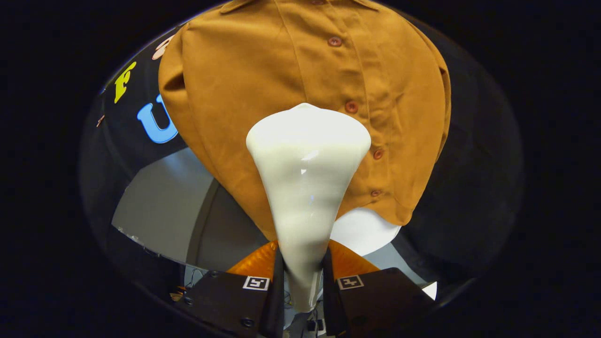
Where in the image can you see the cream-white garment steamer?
(307, 179)

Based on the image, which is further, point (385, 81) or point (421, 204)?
point (421, 204)

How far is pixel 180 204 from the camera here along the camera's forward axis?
16.4 cm

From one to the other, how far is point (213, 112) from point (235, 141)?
0.049m

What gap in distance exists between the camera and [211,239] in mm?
150

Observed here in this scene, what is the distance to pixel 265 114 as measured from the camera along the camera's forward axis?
0.151m

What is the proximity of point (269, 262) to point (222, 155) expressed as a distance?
0.145 m

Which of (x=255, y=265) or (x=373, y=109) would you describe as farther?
(x=373, y=109)

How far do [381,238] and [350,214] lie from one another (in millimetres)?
189

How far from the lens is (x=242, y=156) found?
0.172m

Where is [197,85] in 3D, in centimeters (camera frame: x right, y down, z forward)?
(-12.4, -12.0, 11.5)

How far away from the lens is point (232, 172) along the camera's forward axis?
17.5cm

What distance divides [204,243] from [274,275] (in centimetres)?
11.9

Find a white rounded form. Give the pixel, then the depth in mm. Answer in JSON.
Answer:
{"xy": [364, 229], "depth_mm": 310}

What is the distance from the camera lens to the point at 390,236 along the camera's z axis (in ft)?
1.195

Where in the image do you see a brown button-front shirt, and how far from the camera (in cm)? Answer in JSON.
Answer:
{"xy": [263, 85], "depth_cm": 13.3}

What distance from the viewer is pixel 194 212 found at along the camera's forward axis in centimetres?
15.0

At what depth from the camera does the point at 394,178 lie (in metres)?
0.223

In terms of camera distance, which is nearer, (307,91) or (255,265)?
(255,265)

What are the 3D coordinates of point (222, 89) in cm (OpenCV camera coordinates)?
(-9.0, -10.8, 12.7)
